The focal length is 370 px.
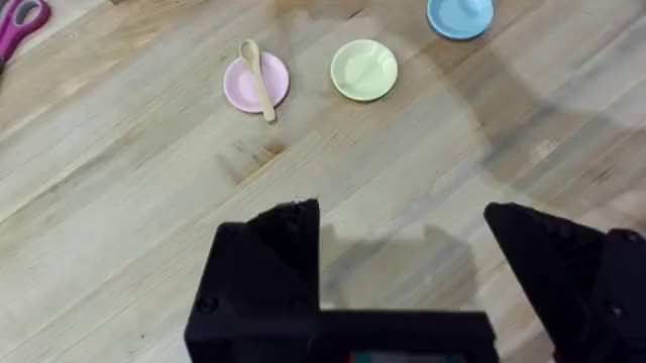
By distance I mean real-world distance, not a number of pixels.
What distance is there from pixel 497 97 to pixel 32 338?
0.592m

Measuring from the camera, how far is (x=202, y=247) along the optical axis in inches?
16.34

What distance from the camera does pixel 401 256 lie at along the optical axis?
40.2 centimetres

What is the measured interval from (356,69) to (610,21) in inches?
12.32

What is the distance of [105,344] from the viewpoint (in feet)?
1.307

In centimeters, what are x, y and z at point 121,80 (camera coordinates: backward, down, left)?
(-46.4, -13.3, 25.1)

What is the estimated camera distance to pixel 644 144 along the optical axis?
413mm

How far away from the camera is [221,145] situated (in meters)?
0.439

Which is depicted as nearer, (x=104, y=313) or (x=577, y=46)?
(x=104, y=313)

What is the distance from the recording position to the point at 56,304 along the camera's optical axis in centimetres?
41.0

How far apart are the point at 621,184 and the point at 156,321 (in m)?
0.532

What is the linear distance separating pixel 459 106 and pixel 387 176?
0.122 meters

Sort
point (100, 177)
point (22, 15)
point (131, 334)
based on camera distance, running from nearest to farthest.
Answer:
point (131, 334) < point (100, 177) < point (22, 15)

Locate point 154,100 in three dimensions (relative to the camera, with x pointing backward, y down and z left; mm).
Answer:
(-456, -105, 205)

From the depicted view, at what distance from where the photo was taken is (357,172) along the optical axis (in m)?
0.424

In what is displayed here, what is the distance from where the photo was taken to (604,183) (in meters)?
0.407

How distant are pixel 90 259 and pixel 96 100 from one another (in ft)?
0.645

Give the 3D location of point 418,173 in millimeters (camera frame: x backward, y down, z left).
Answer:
(-420, -13, -112)

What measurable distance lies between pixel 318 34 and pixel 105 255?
366 mm

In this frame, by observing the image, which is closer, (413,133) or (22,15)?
(413,133)

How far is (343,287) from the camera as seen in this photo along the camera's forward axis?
39.8 centimetres

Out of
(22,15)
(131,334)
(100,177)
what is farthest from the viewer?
(22,15)

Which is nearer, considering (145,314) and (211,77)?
(145,314)
